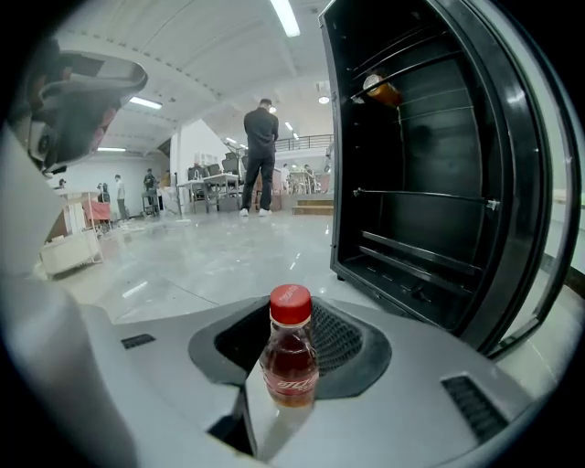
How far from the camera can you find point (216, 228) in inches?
47.63

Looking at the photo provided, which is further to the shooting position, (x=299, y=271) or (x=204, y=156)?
(x=204, y=156)

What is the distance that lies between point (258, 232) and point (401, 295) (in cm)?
95.5

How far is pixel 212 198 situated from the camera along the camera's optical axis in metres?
3.360

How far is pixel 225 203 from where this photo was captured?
3.047 meters

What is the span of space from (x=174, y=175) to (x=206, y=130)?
7.538 ft

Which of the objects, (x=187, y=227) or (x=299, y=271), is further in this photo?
(x=187, y=227)

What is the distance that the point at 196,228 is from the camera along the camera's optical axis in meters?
1.277

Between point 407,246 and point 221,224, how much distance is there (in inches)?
61.36

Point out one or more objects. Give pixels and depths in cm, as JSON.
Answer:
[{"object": "open black fridge", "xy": [416, 184], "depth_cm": 39.3}]

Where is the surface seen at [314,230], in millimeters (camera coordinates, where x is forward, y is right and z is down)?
(1059, 181, -13)

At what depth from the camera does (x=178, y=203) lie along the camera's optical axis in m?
3.262

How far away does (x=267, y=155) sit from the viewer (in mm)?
1690

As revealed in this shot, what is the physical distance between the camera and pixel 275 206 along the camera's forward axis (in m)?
2.609

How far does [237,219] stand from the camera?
170.4cm

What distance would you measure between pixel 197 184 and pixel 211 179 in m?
0.672

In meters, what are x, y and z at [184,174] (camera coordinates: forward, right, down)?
(3.598, -3.446, -1.878)

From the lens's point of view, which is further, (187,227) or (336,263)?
(187,227)
